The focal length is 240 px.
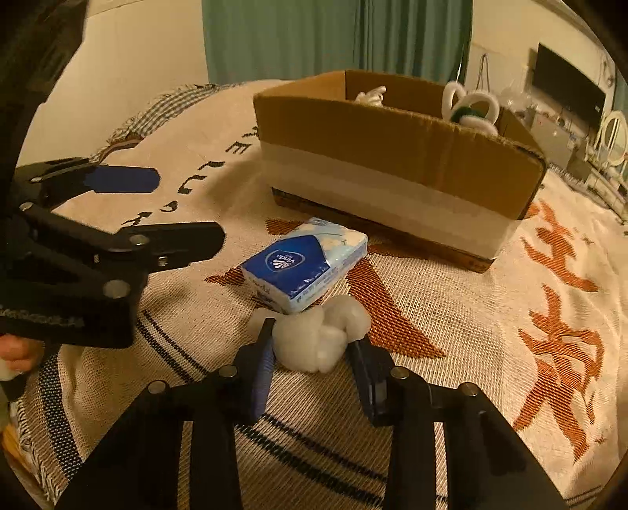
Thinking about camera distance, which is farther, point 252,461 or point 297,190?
point 297,190

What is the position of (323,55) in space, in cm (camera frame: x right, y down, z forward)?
(6.9, -139.7, 117.5)

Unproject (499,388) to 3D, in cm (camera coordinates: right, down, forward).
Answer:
(10.5, 7.1, 9.3)

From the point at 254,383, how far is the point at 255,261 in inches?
3.46

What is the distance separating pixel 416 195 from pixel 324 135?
0.074 m

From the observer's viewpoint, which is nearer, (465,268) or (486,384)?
(486,384)

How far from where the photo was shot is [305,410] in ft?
0.315

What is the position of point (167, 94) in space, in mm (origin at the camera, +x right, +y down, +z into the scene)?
(-439, -509, 493)

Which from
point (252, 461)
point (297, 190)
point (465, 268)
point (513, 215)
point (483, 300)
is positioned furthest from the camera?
point (297, 190)

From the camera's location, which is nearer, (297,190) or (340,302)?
(340,302)

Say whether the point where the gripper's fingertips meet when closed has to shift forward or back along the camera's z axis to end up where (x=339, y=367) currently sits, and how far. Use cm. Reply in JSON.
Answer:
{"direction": "back", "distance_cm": 1.9}

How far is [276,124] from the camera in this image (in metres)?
0.160

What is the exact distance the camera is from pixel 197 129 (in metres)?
0.328

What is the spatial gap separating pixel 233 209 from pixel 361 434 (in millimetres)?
228

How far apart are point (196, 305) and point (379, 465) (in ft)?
0.513

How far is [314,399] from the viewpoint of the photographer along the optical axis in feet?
0.327

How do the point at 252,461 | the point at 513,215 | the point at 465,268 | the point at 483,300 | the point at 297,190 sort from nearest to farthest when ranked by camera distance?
the point at 252,461, the point at 513,215, the point at 483,300, the point at 465,268, the point at 297,190

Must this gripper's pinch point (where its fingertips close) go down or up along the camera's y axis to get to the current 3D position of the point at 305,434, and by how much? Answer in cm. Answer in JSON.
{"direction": "down", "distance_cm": 3.9}

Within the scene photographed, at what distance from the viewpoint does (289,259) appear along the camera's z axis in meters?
0.143

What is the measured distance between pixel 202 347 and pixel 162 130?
0.367 meters

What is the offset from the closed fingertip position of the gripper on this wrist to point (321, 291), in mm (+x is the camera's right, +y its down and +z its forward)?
(4, -20, 15)

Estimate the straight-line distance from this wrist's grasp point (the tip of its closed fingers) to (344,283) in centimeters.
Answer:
3.9

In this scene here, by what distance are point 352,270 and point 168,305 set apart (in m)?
0.142

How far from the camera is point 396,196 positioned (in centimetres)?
15.5

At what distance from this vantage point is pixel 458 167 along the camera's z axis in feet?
0.382

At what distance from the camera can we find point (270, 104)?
14.8 centimetres

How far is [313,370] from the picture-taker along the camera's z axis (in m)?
0.101
